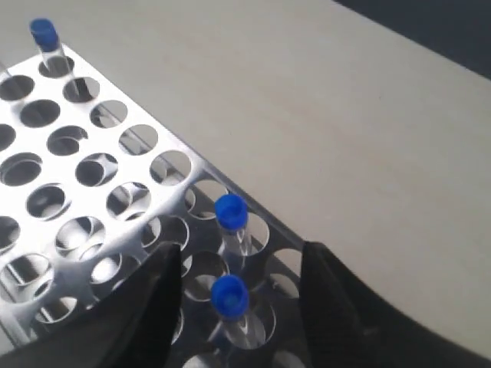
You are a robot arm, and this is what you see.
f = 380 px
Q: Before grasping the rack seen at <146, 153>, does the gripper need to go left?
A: yes
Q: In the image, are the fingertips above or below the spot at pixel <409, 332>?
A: above
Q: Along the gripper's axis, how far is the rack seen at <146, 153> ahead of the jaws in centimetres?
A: about 9.0cm
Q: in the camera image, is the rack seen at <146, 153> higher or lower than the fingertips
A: higher
